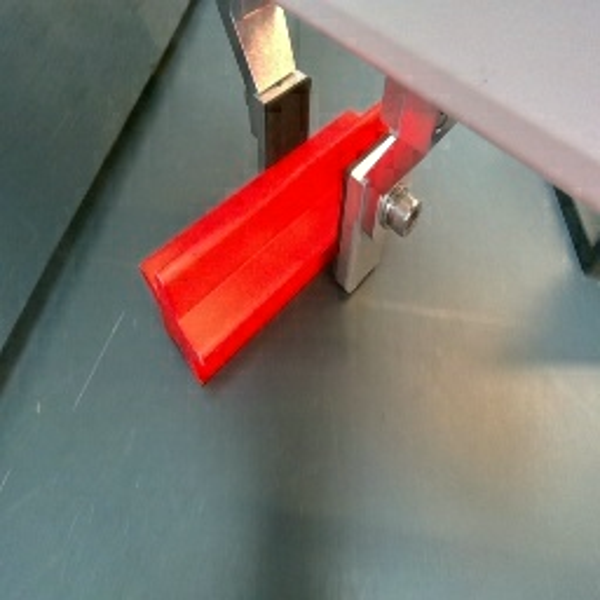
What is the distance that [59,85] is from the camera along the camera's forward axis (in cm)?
14.9

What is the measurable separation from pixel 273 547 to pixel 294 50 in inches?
8.10

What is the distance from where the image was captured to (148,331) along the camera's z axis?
0.131m

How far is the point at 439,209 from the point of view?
0.166 metres

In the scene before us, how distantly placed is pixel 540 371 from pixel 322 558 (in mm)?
93

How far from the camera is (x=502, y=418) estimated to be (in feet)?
0.402

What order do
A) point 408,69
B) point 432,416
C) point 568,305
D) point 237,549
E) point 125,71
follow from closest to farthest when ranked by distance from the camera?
point 408,69, point 237,549, point 432,416, point 568,305, point 125,71

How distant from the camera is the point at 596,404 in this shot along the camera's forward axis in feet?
0.415

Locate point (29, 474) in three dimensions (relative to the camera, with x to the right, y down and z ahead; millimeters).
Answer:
(-78, 38, 108)

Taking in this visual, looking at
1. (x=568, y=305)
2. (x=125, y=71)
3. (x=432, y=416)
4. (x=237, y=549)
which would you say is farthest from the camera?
(x=125, y=71)

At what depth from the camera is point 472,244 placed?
0.157 meters

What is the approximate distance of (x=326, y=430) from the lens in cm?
11.8

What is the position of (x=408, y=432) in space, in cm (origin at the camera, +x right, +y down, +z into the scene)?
(3.8, 3.2, 11.9)

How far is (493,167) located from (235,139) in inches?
5.06

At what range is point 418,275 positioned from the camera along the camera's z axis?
0.148m

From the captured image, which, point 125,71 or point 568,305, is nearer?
point 568,305

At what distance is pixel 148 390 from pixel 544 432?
0.132 metres

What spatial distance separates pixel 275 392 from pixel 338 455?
26 mm

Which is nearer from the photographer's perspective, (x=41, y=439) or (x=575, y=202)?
(x=41, y=439)

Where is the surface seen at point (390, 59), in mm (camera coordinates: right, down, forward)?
(19, -36, 72)

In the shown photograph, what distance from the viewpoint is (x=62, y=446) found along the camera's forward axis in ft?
0.367

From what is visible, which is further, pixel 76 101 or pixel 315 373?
pixel 76 101

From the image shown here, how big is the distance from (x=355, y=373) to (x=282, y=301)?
0.103 feet
